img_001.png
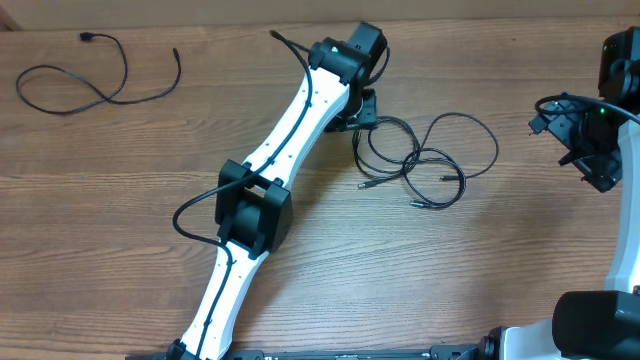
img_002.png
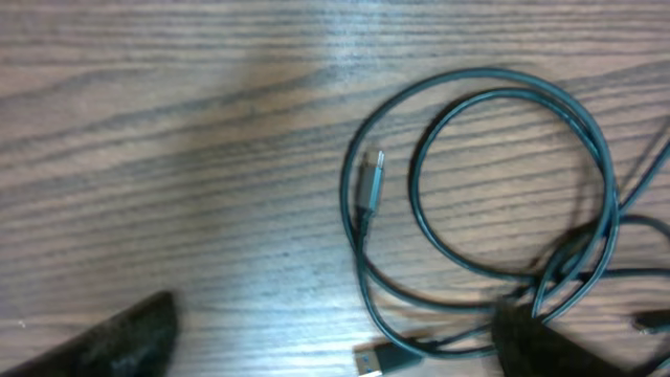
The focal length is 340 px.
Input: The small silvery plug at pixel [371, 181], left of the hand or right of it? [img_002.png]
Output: Right.
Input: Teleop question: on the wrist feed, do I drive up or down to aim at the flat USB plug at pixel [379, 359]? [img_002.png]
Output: Down.
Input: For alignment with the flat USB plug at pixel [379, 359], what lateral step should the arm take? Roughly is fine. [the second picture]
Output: 0.03 m right.
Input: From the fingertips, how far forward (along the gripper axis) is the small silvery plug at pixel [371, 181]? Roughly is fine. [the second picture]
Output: 0.08 m.
